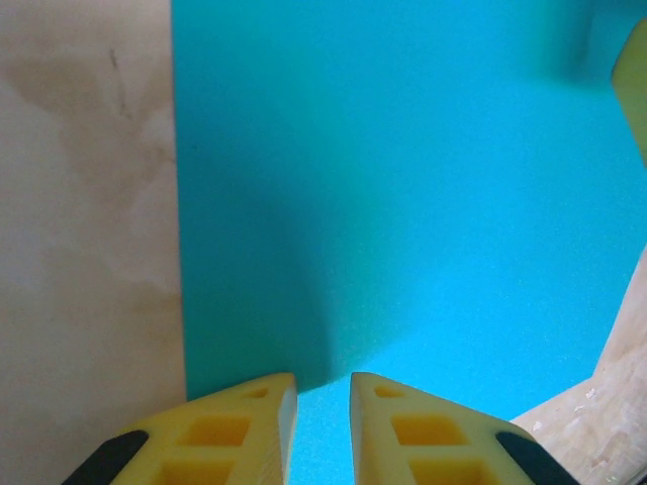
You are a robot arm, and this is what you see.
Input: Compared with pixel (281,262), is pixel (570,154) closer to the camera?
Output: no
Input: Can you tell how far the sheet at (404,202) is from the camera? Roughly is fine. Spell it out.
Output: nine centimetres
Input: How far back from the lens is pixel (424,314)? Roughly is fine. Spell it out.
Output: eleven centimetres
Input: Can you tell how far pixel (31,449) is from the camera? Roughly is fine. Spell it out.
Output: seven centimetres
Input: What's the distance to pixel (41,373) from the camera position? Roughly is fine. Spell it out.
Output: six centimetres
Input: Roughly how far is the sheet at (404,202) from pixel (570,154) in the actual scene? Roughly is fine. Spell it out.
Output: seven centimetres
